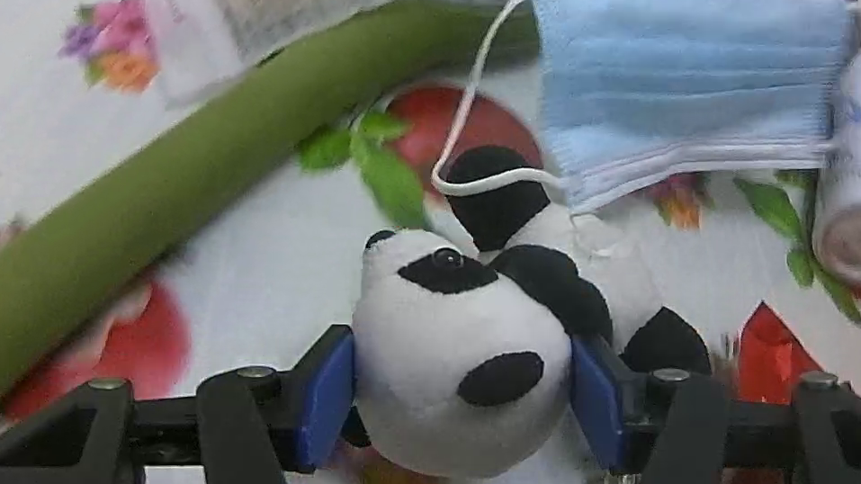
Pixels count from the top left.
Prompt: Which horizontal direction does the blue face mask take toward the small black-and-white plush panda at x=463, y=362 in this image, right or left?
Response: left

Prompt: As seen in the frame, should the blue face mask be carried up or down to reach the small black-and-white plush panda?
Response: down

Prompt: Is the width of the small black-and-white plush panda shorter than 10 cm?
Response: yes

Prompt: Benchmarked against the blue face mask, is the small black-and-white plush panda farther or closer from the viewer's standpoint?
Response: closer

